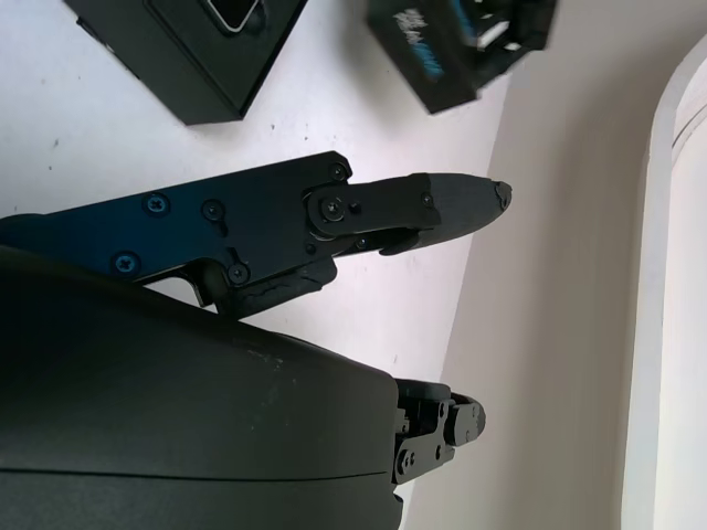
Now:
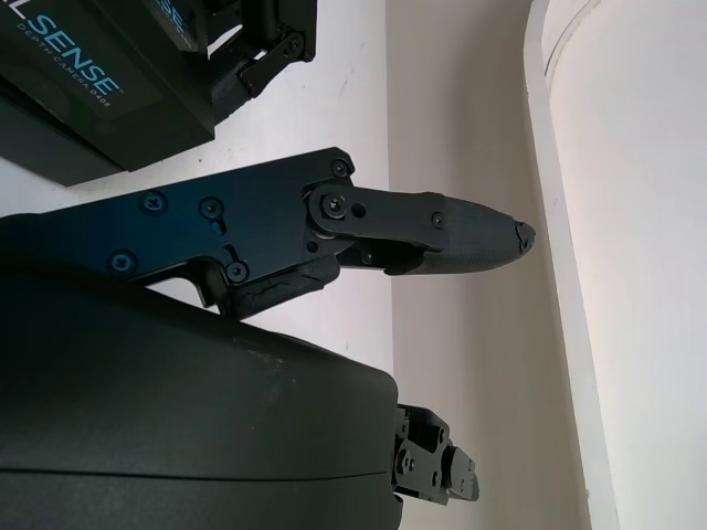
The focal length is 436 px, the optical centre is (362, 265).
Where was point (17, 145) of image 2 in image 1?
[158, 75]
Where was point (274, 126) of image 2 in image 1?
[381, 130]
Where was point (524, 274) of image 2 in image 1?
[597, 344]
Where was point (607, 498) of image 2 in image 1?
out of view
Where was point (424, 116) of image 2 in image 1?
[530, 161]
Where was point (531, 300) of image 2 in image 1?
[599, 374]
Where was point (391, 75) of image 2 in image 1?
[507, 114]
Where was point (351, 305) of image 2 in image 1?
[408, 324]
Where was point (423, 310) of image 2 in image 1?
[479, 352]
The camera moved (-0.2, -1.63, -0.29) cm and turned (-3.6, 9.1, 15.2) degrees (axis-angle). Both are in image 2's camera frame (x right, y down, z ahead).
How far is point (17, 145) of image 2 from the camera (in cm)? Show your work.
Match in image 1: (158, 75)
Lens distortion: small
Without the rotation = (158, 75) rotated by (3.6, -9.1, -15.2) degrees = (5, 98)
Shift in y = 98 - 145 = -47 px
Pixels from centre = 98 - 265 = -167 px
Depth = (focal length · move down - pixels from centre · move ahead) / shift = (436 · (-1.63) - (-167) · (-0.29)) / (-47) = (-710.68 - 48.43) / (-47) = -759.11 / (-47) = 16.2 cm
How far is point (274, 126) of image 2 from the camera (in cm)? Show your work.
Match in image 1: (381, 130)
Lens distortion: small
Without the rotation = (381, 130) rotated by (3.6, -9.1, -15.2) degrees = (271, 107)
Shift in y = 107 - 126 = -19 px
Pixels from centre = 107 - 265 = -158 px
Depth = (focal length · move down - pixels from centre · move ahead) / shift = (436 · (-1.63) - (-158) · (-0.29)) / (-19) = (-710.68 - 45.82) / (-19) = -756.5 / (-19) = 39.8 cm
